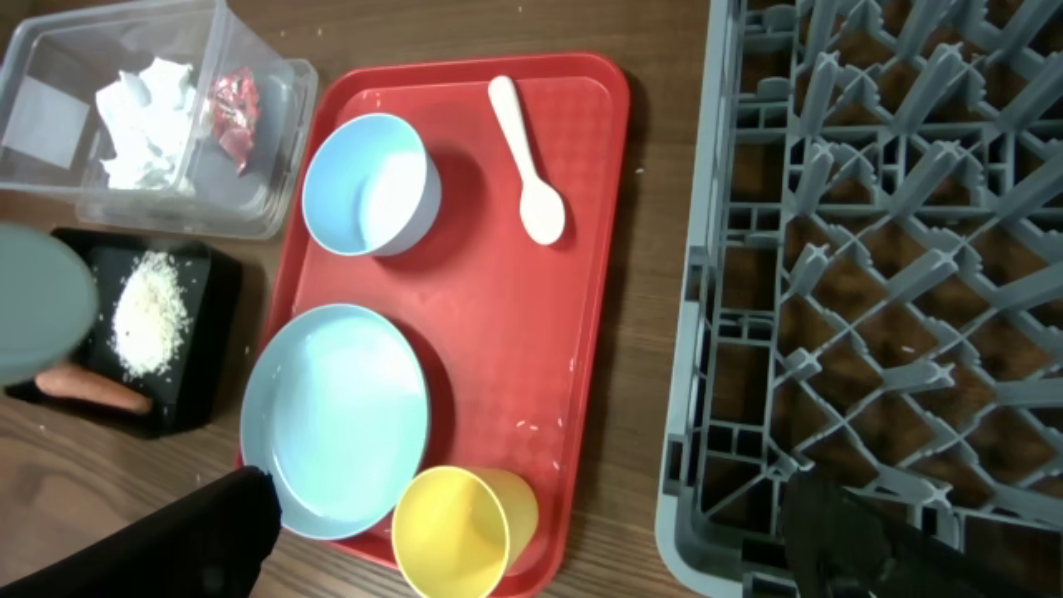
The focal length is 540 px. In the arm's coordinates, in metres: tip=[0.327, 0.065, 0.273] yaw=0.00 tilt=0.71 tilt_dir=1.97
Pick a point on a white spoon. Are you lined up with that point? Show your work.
White spoon: at (540, 200)
Going straight down, the gripper lands at: (664, 437)
Offset right in the picture ≈ -0.084 m
Offset up in the picture ≈ 0.176 m
Picture right, in the arm's axes = (cos(yaw), sin(yaw)) = (cos(0.00), sin(0.00)) = (1.000, 0.000)
Picture up, in the arm's axes = (-sin(yaw), cos(yaw)) = (0.000, 1.000)
Move = offset right · picture right + offset up · picture up = -0.084 · (1.000, 0.000) + 0.176 · (0.000, 1.000) = (-0.084, 0.176) m
Goal = tip + move = (0.327, 0.065) + (-0.084, 0.176) = (0.243, 0.241) m
Distance to move = √((-0.084)² + 0.176²) = 0.195 m
Lined up (within 0.02 m)? 0.195 ≥ 0.02, so no
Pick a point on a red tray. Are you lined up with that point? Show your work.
Red tray: at (489, 298)
Going straight down, the gripper lands at: (664, 437)
Offset right in the picture ≈ -0.129 m
Offset up in the picture ≈ 0.104 m
Picture right, in the arm's axes = (cos(yaw), sin(yaw)) = (cos(0.00), sin(0.00)) = (1.000, 0.000)
Picture up, in the arm's axes = (-sin(yaw), cos(yaw)) = (0.000, 1.000)
Move = offset right · picture right + offset up · picture up = -0.129 · (1.000, 0.000) + 0.104 · (0.000, 1.000) = (-0.129, 0.104) m
Goal = tip + move = (0.327, 0.065) + (-0.129, 0.104) = (0.198, 0.169) m
Distance to move = √((-0.129)² + 0.104²) = 0.166 m
Lined up (within 0.02 m)? 0.166 ≥ 0.02, so no
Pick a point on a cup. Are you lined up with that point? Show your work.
Cup: at (467, 512)
Going straight down, the gripper lands at: (664, 437)
Offset right in the picture ≈ -0.131 m
Offset up in the picture ≈ -0.051 m
Picture right, in the arm's axes = (cos(yaw), sin(yaw)) = (cos(0.00), sin(0.00)) = (1.000, 0.000)
Picture up, in the arm's axes = (-sin(yaw), cos(yaw)) = (0.000, 1.000)
Move = offset right · picture right + offset up · picture up = -0.131 · (1.000, 0.000) + (-0.051) · (0.000, 1.000) = (-0.131, -0.051) m
Goal = tip + move = (0.327, 0.065) + (-0.131, -0.051) = (0.196, 0.014) m
Distance to move = √((-0.131)² + (-0.051)²) = 0.141 m
Lined up (within 0.02 m)? 0.141 ≥ 0.02, so no
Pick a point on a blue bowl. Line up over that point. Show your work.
Blue bowl: at (371, 188)
Going straight down, the gripper lands at: (664, 437)
Offset right in the picture ≈ -0.244 m
Offset up in the picture ≈ 0.210 m
Picture right, in the arm's axes = (cos(yaw), sin(yaw)) = (cos(0.00), sin(0.00)) = (1.000, 0.000)
Picture up, in the arm's axes = (-sin(yaw), cos(yaw)) = (0.000, 1.000)
Move = offset right · picture right + offset up · picture up = -0.244 · (1.000, 0.000) + 0.210 · (0.000, 1.000) = (-0.244, 0.210) m
Goal = tip + move = (0.327, 0.065) + (-0.244, 0.210) = (0.083, 0.275) m
Distance to move = √((-0.244)² + 0.210²) = 0.322 m
Already lined up (within 0.02 m)? 0.322 ≥ 0.02, so no
